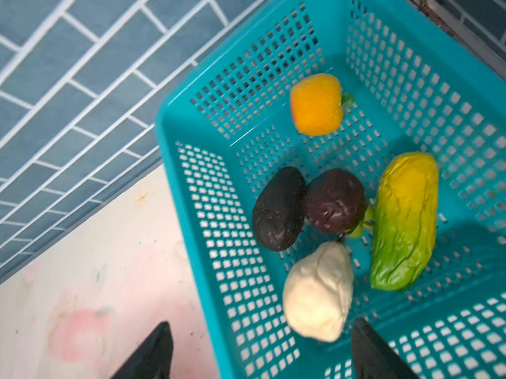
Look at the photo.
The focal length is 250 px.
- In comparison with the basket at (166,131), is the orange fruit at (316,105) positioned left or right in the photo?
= right
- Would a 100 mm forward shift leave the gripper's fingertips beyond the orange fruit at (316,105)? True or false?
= false
